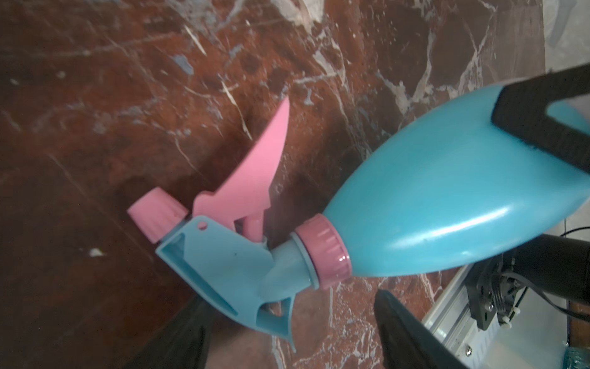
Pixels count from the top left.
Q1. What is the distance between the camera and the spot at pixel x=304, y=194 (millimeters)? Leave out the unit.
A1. 123

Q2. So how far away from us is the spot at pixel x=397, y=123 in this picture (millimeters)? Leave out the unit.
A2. 164

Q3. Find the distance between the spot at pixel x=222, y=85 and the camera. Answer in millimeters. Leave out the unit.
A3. 97

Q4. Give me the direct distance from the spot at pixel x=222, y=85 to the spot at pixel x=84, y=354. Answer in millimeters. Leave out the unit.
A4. 113

